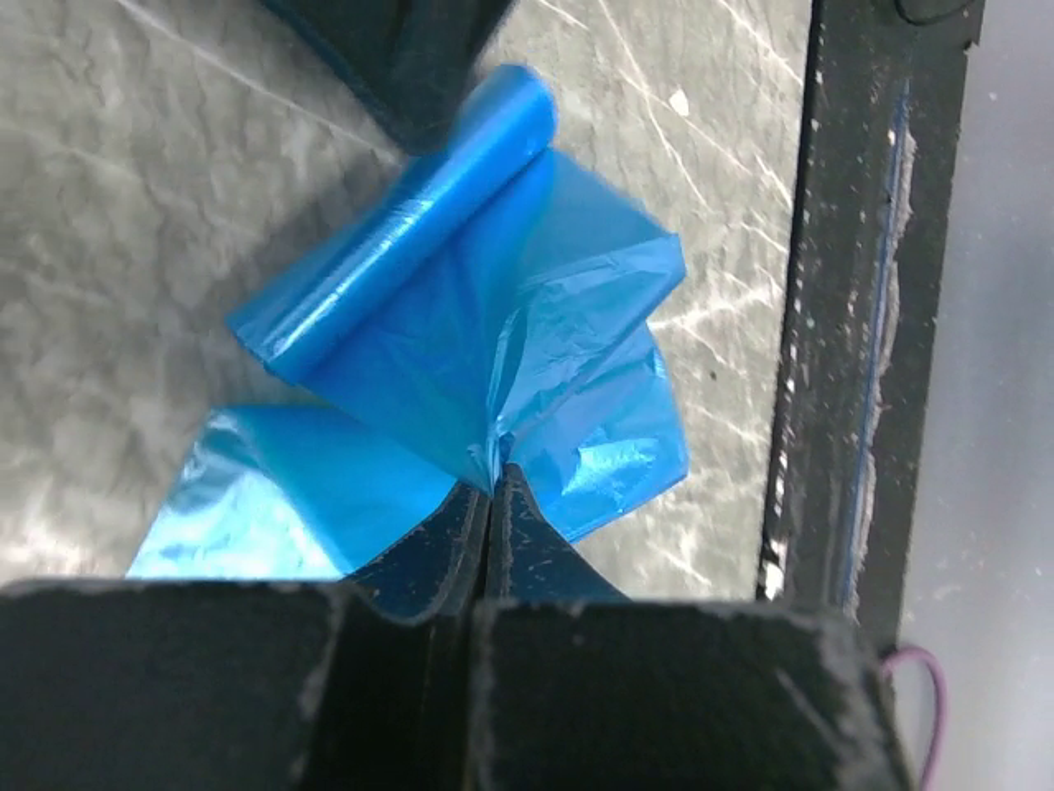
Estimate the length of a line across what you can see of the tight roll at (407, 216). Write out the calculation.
Real size ~ 11.7 cm
Endpoints: (257, 356), (547, 87)
Size in pixels = sqrt((547 - 257)**2 + (356 - 87)**2) = 396 px
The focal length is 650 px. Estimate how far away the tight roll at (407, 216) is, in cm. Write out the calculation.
Depth = focal length * real size / size in pixels = 650 * 11.7 / 396 = 19.2 cm
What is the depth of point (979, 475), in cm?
41.3
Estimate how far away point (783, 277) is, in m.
0.30
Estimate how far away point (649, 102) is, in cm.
25.0
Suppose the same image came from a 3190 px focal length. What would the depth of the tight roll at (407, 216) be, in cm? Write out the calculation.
Depth = focal length * real size / size in pixels = 3190 * 11.7 / 396 = 94.2 cm
